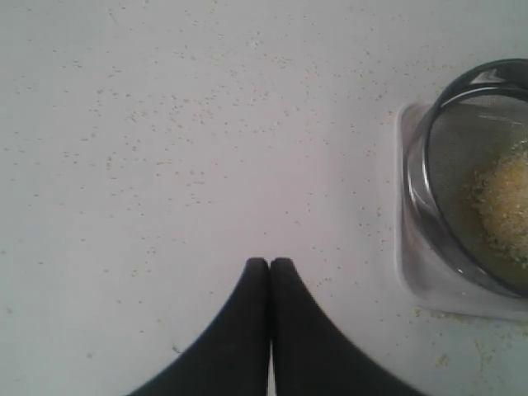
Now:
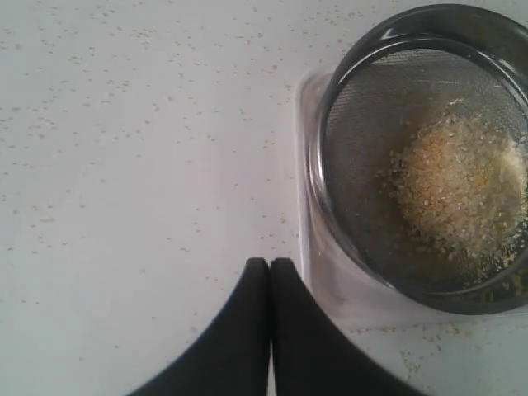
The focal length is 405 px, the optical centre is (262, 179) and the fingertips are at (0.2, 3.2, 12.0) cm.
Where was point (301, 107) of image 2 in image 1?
[401, 128]
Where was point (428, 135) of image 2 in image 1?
[508, 163]
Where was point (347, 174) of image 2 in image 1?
[436, 185]
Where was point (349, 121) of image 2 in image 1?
[440, 144]
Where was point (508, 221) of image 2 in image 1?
out of view
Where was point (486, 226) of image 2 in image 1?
out of view
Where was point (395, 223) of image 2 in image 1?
[476, 230]
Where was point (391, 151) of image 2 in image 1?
[475, 171]
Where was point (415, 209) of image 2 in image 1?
[494, 219]
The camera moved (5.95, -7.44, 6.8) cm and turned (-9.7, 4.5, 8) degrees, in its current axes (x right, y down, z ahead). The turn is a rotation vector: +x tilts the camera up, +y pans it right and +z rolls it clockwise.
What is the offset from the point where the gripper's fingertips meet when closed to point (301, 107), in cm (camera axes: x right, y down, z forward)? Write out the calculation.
Same point in image 1: (401, 128)
Lens distortion: small
Without the rotation = (401, 128) rotated by (9.7, -4.5, -8) degrees = (358, 41)
Parallax in y = 41 - 107 = -66 px
Pixels from centre = 41 - 179 = -138 px
Depth = (focal length * move down - pixels from centre * move ahead) / parallax = (405 * (-7.44) - (-138) * 6.8) / (-66) = (-3013.2 - (-938.4)) / (-66) = -2074.8 / (-66) = 31.4 cm
Right of the camera = (x - centre x) * depth / focal length = (301 - 262) * 31.4 / 405 = 3.0 cm
Down from the camera = (y - centre y) * depth / focal length = (107 - 179) * 31.4 / 405 = -5.6 cm
From the fingertips = (right, down, depth) - fingertips = (3.0, -5.6, 31.4) - (0.2, 3.2, 12.0) = (2.8, -8.8, 19.4) cm
If I closed now, would that point be between the fingertips? no
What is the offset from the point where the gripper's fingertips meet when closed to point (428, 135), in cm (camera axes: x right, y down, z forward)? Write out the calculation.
Same point in image 1: (508, 163)
Lens distortion: small
Without the rotation = (508, 163) rotated by (9.7, -4.5, -8) degrees = (463, 64)
Parallax in y = 64 - 135 = -71 px
Pixels from centre = 64 - 179 = -115 px
Depth = (focal length * move down - pixels from centre * move ahead) / parallax = (405 * (-7.44) - (-115) * 6.8) / (-71) = (-3013.2 - (-782)) / (-71) = -2231.2 / (-71) = 31.4 cm
Right of the camera = (x - centre x) * depth / focal length = (428 - 262) * 31.4 / 405 = 12.9 cm
Down from the camera = (y - centre y) * depth / focal length = (135 - 179) * 31.4 / 405 = -3.4 cm
From the fingertips = (right, down, depth) - fingertips = (12.9, -3.4, 31.4) - (0.2, 3.2, 12.0) = (12.7, -6.6, 19.4) cm
If I closed now, would that point be between the fingertips? no
